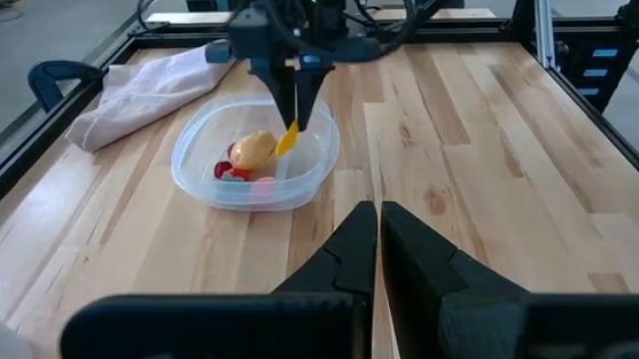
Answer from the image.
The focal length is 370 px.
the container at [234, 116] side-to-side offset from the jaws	0.173 meters left.
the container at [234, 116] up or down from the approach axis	Down.
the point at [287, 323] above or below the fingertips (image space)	Below.
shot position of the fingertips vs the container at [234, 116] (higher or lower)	Lower.
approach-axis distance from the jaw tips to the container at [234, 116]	0.408 meters.
